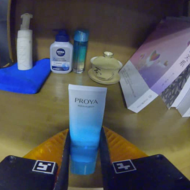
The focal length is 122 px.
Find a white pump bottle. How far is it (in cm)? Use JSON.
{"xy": [24, 42], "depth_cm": 27.9}
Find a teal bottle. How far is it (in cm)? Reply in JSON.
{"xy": [80, 50], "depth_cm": 31.6}
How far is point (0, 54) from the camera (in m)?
0.271
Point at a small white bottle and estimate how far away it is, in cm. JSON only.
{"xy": [61, 56], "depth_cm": 30.5}
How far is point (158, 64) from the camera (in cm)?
20.2
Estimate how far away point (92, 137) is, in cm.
11.6
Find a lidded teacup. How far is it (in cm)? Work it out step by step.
Location: (105, 66)
Opposite edges: (91, 65), (119, 70)
Span in the image = √((119 - 91)² + (70 - 65)²) = 28 px
Actual span ≈ 6.7 cm
Depth = focal length × actual span / span in the image = 122 × 6.7 / 28 = 29.2 cm
